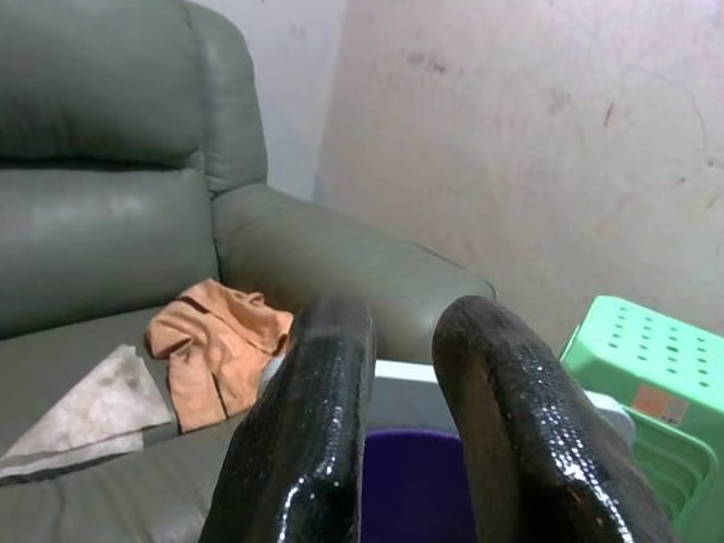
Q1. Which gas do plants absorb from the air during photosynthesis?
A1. Plants absorb carbon dioxide during photosynthesis.

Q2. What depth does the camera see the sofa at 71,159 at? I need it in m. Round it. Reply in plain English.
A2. 0.86 meters.

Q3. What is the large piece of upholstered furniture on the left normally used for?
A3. Sitting and relaxing

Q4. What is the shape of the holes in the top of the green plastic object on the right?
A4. The holes are small and round.

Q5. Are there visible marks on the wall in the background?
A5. Yes, there are.

